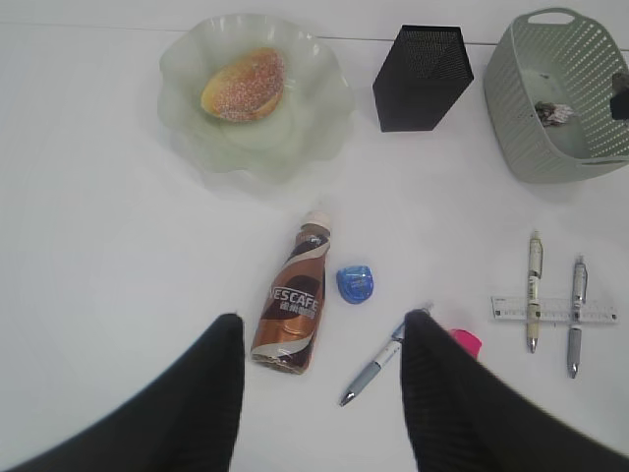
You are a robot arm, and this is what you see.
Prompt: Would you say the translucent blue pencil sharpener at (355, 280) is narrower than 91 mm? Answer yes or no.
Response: yes

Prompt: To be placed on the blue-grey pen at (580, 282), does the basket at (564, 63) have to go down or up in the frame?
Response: down

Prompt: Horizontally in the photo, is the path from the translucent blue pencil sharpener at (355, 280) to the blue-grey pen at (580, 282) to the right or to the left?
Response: right

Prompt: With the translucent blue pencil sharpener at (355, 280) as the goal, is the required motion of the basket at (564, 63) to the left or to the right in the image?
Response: left

